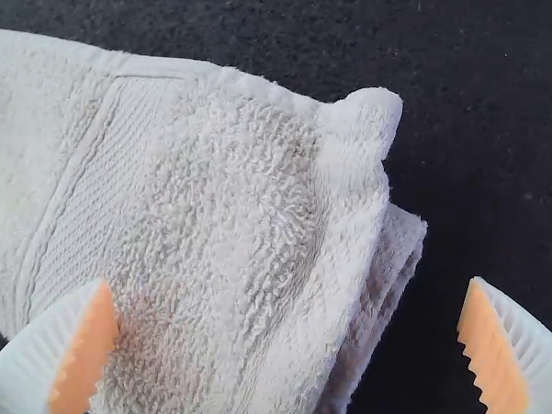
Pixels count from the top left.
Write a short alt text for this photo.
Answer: A pale towel lies on a dark surface between two white and orange gripper fingers.
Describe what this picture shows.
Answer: A light-coloured terry cloth with a woven band lies folded on a dark surface, with ridged white and orange gripper fingertips at the lower left and right edges.
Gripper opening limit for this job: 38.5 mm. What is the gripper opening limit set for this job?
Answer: 38.5 mm
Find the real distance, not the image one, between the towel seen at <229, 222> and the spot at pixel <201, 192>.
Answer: about 11 millimeters
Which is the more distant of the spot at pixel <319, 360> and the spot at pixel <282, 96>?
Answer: the spot at pixel <282, 96>
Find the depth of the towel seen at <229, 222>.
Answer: about 121 millimeters
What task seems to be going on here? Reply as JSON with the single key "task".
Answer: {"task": "handling or folding a cloth"}
